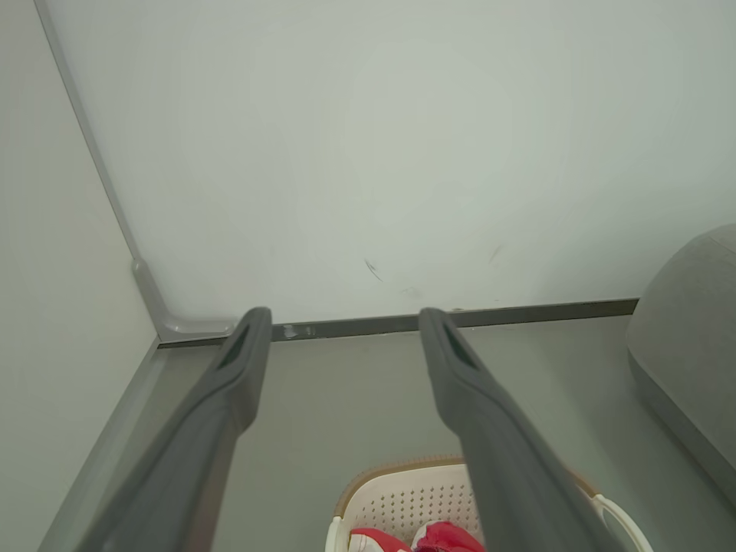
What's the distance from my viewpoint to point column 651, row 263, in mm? 864 mm
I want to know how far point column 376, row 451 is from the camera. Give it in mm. 644 mm
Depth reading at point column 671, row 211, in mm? 803 mm
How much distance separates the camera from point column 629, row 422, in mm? 669 mm
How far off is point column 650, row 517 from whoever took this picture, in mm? 534 mm
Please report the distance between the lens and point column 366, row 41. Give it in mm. 604 mm
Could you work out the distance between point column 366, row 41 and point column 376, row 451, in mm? 691 mm
